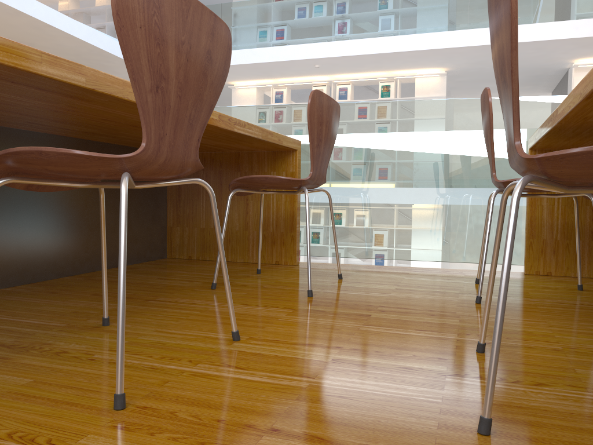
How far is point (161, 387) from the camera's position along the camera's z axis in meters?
0.87

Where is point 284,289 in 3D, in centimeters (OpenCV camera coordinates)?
(-4, 24, 184)

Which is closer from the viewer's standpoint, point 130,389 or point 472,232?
point 130,389

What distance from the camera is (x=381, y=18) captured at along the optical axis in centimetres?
714

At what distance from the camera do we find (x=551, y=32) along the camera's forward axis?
636 cm

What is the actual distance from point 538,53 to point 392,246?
581cm

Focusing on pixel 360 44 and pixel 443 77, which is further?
pixel 443 77

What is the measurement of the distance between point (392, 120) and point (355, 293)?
41.1 inches

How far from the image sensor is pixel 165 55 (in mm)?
886

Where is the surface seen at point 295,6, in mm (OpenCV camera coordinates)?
(-21, -3171, 7549)

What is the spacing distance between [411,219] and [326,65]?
18.9ft

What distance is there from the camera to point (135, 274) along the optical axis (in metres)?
2.14

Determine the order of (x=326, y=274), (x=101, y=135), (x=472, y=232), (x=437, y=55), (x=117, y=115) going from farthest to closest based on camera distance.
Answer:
(x=437, y=55) → (x=472, y=232) → (x=326, y=274) → (x=101, y=135) → (x=117, y=115)

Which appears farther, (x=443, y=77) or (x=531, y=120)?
(x=443, y=77)

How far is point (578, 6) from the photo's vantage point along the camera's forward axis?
6.35 meters

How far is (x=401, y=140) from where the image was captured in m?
2.47

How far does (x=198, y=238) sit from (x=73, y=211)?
0.71 metres

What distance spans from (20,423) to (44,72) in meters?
0.65

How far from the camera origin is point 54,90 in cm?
114

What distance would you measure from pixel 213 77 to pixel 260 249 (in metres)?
1.19

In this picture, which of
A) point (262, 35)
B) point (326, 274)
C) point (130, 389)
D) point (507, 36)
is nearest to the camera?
point (507, 36)

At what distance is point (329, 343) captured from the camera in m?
1.15

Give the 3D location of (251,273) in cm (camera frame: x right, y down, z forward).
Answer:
(-20, 22, 222)
